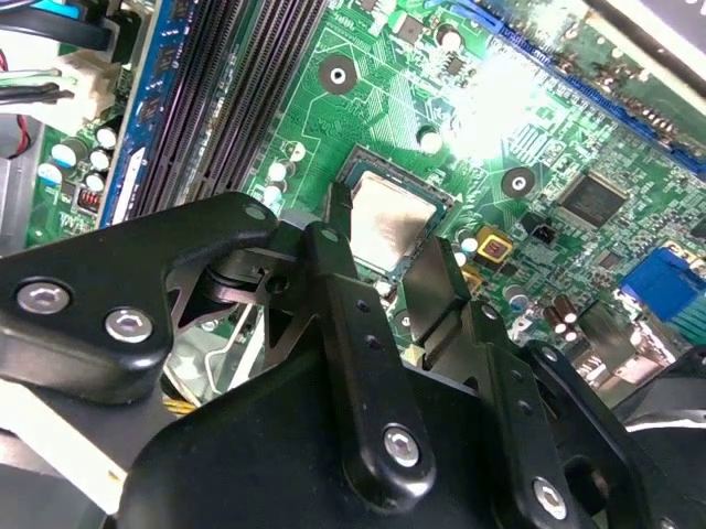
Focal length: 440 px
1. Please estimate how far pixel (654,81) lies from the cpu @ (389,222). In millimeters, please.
Best guess: 97 mm.
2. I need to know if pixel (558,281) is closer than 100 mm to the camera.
No.
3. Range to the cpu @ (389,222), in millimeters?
I'd estimate 163 mm.
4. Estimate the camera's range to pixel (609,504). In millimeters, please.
It's roughly 92 mm from the lens.
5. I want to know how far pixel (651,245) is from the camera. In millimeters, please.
I'd estimate 174 mm.
